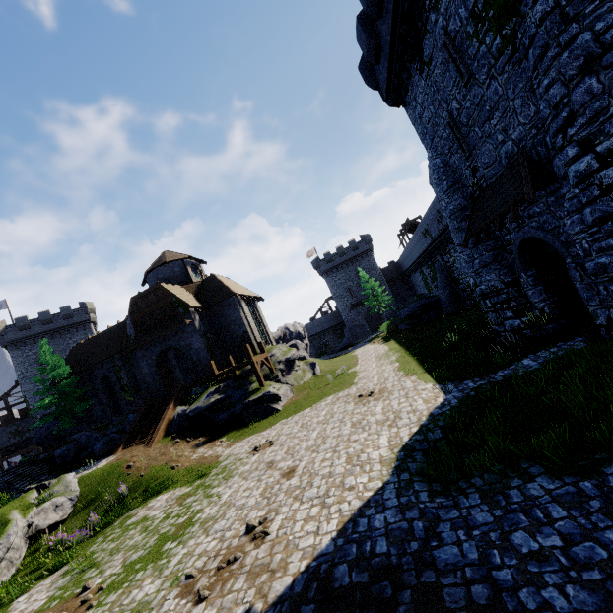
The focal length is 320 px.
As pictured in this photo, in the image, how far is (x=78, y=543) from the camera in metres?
12.4

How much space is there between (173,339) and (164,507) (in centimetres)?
1596

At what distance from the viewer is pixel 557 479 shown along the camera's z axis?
5.57 metres

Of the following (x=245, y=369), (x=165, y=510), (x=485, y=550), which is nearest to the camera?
(x=485, y=550)

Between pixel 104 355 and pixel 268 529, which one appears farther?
pixel 104 355

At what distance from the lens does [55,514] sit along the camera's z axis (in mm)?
14281

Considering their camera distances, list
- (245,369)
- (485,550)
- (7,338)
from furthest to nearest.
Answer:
(7,338) → (245,369) → (485,550)

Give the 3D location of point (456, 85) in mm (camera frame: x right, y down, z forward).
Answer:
(5505, -8108, 11569)

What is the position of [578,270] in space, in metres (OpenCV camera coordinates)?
(8.39, -1.11, 9.83)

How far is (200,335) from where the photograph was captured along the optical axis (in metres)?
25.8

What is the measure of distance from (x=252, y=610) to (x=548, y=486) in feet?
17.6

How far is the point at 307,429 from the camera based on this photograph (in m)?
13.9

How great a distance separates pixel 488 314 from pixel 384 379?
6033mm

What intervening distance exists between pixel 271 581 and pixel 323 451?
16.5ft

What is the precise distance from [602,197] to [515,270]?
23.3ft

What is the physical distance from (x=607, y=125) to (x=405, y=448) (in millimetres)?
8667

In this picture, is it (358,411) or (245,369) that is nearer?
(358,411)

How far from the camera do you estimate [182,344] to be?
85.4ft

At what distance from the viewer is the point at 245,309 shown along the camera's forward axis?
96.1 ft

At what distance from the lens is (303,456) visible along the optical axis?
427 inches

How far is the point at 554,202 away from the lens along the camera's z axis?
959 centimetres

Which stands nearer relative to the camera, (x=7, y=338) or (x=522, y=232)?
(x=522, y=232)

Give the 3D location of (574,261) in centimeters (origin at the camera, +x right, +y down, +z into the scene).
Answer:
(834, -140, 991)
